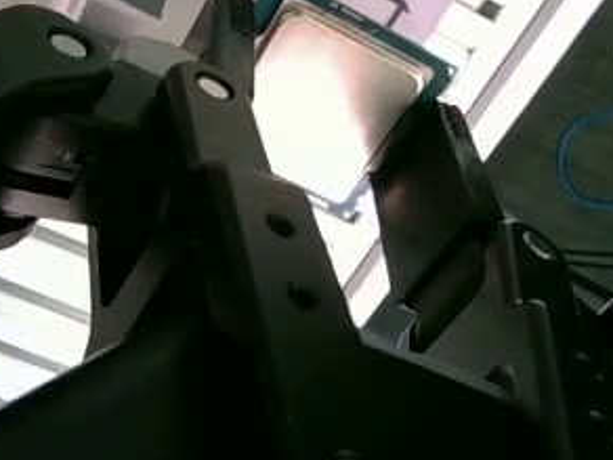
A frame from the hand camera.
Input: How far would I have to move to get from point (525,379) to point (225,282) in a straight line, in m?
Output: 0.04 m
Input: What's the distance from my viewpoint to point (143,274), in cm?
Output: 10 cm
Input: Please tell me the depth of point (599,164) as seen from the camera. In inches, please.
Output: 55 in
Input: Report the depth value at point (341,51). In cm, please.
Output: 14 cm
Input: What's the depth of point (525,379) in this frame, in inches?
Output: 4 in
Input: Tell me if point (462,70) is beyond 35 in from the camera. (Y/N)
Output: N
